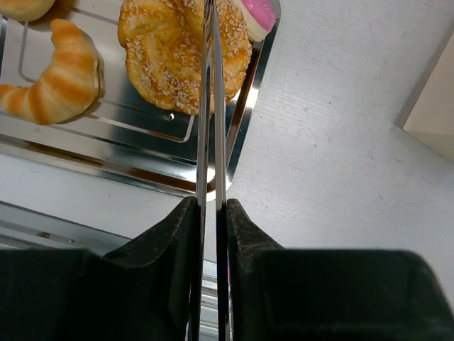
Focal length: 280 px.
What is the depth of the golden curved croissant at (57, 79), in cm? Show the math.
True span ≈ 10.3 cm
Edges: (26, 118), (88, 42)
Span in the image = √((88 - 26)² + (118 - 42)²) = 98 px
Distance = focal length × true span / span in the image = 280 × 10.3 / 98 = 29.4 cm
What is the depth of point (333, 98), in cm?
34.3
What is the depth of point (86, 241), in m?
0.364
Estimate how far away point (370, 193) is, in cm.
37.4
